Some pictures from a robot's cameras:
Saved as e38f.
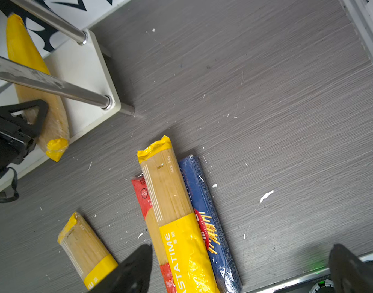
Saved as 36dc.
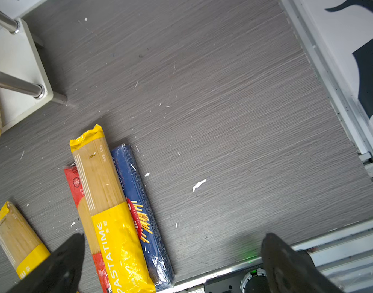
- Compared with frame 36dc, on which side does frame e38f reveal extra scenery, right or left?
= left
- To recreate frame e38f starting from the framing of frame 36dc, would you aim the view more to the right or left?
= left
